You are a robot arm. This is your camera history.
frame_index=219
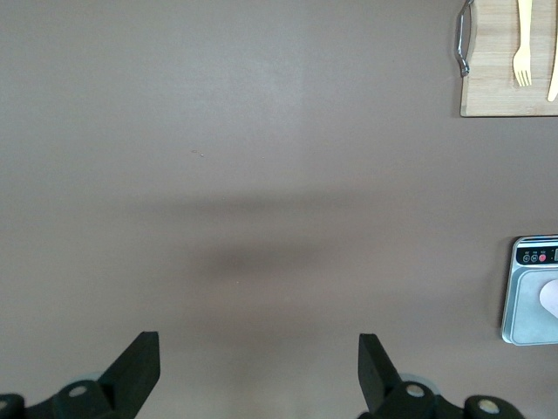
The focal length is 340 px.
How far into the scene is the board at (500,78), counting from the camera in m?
Roughly 0.519 meters
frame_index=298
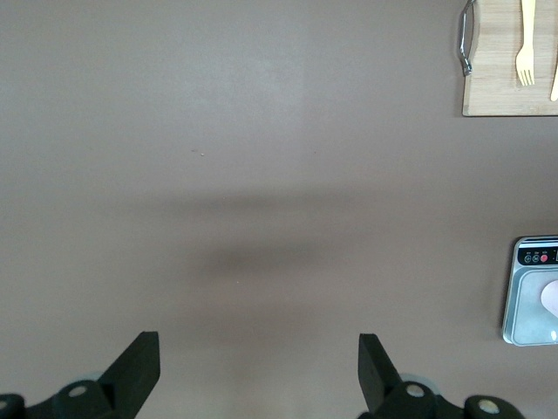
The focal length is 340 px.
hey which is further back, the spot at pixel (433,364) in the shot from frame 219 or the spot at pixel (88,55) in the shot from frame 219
The spot at pixel (433,364) in the shot from frame 219
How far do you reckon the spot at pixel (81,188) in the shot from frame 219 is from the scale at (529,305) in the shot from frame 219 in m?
Roughly 0.769 meters
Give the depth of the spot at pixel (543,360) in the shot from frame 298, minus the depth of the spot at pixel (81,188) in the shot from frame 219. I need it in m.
0.129 meters
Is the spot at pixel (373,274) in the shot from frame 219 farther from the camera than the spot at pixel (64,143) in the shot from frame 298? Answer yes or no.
Yes
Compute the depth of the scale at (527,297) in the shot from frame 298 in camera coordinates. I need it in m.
Roughly 0.575 meters
